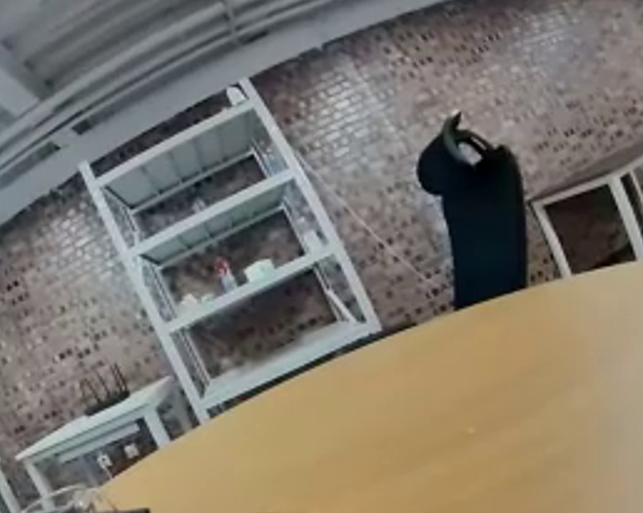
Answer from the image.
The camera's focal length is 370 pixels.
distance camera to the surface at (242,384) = 173.0 cm
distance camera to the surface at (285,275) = 178.9 cm
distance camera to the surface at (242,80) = 190.9 cm
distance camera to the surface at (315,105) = 263.9 cm
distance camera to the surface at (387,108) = 271.1 cm
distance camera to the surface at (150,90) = 247.5 cm
